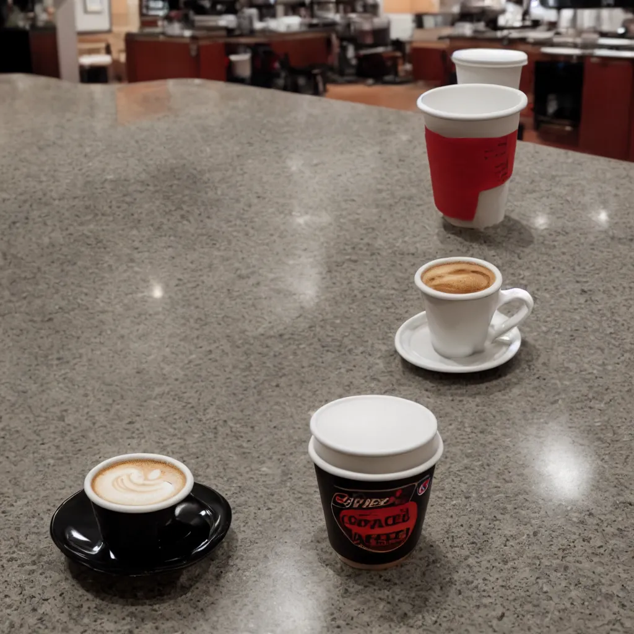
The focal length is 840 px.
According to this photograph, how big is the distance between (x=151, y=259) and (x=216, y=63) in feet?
15.4

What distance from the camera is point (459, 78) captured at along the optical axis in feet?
4.85

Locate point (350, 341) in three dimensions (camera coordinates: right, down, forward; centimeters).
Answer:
(5, 3, 114)

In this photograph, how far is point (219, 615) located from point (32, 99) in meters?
2.07

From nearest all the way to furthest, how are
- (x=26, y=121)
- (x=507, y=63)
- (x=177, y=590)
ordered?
(x=177, y=590) → (x=507, y=63) → (x=26, y=121)

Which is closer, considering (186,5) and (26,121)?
(26,121)

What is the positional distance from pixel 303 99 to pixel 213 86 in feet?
1.13

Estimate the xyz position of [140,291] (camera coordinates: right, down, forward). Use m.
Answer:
(-0.27, -0.04, 1.30)

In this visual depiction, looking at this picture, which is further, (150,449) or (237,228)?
(237,228)

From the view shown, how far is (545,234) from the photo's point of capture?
4.67 ft

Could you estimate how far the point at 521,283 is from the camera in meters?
1.28

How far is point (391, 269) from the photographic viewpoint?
133 centimetres

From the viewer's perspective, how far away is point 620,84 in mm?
4293

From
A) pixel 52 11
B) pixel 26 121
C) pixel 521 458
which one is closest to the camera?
pixel 521 458

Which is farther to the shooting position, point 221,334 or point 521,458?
point 221,334

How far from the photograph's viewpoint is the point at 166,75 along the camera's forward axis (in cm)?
583

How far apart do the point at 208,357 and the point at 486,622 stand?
56 cm

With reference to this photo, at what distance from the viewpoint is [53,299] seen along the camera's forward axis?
4.23 ft

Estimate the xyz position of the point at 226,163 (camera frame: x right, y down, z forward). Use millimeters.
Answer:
(-193, -328, 1793)

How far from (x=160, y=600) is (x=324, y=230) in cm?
88

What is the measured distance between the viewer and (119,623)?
0.68 m

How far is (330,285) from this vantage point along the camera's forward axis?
4.26ft

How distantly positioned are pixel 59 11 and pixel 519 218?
3251 millimetres
